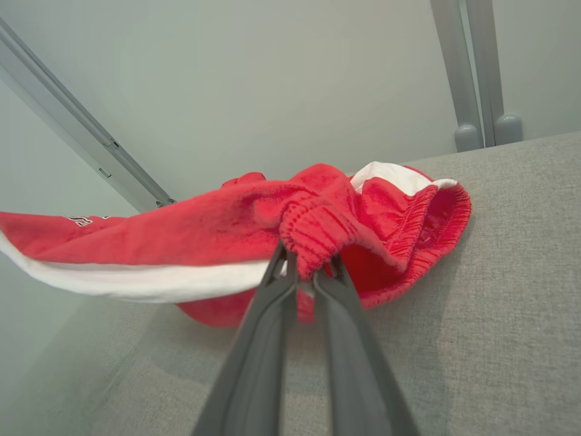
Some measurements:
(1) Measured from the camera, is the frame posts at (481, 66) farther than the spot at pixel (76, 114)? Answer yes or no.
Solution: No.
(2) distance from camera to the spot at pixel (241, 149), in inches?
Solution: 30.8 inches.
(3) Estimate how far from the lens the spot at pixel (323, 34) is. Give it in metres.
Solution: 0.509 metres.
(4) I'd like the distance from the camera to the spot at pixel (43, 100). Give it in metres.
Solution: 0.800 metres.
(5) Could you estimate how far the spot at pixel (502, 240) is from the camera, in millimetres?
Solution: 198 millimetres.
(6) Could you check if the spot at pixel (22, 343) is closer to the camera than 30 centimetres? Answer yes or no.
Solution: No.
